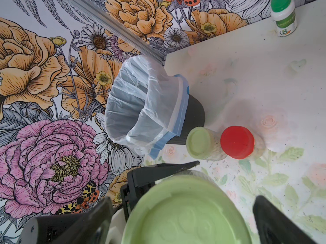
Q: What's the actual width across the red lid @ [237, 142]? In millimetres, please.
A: 73
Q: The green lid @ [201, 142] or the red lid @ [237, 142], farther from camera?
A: green lid
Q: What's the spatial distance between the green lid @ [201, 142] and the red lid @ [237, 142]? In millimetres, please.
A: 96
